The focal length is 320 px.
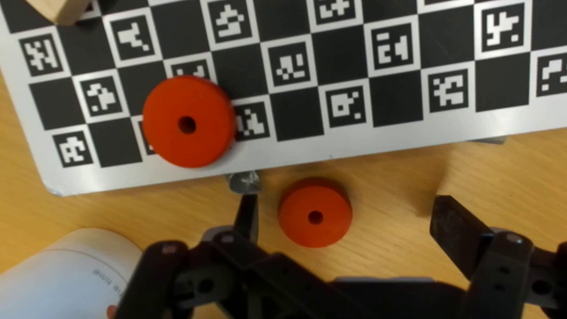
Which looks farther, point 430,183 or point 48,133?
point 430,183

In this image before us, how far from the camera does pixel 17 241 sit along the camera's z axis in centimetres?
18.5

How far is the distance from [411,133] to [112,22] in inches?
4.98

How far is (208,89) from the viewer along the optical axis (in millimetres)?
123

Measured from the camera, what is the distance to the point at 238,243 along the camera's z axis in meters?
0.112

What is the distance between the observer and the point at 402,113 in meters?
0.130

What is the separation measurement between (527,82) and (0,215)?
0.861 ft

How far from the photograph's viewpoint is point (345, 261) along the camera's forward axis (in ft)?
0.590

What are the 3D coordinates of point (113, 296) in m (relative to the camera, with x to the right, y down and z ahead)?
(-0.078, 0.061, 0.148)

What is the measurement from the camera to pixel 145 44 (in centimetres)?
12.9

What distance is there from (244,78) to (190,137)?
0.032 meters

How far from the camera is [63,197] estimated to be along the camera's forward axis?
174 mm

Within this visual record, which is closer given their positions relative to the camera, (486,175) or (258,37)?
(258,37)

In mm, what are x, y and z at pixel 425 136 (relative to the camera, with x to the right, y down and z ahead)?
(57, -10, 132)

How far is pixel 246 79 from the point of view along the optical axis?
13.0 centimetres

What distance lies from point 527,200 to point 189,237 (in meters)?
0.176
